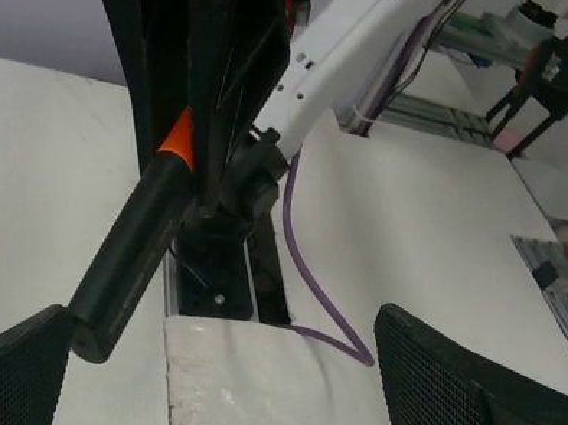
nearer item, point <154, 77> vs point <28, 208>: point <154, 77>
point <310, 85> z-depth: 0.459 meters
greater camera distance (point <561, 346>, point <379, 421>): point <561, 346>
